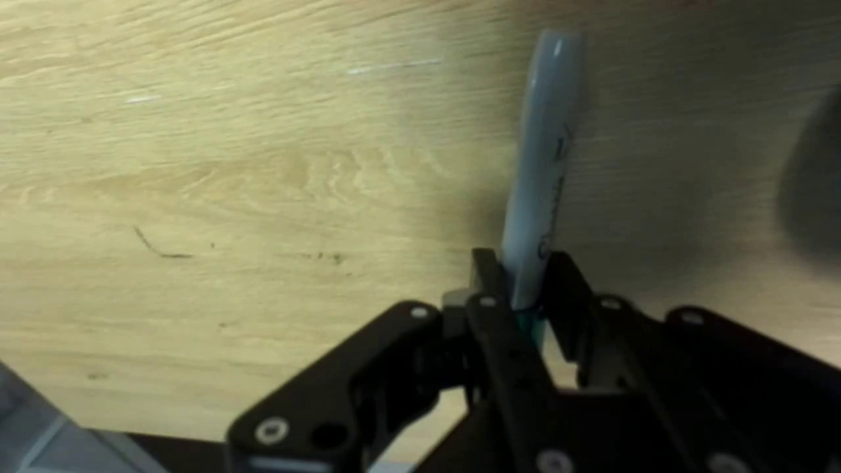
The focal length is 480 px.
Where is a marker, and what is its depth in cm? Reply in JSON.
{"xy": [542, 150], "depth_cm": 13.3}
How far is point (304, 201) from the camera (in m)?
0.261
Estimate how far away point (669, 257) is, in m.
0.237
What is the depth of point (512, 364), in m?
0.094
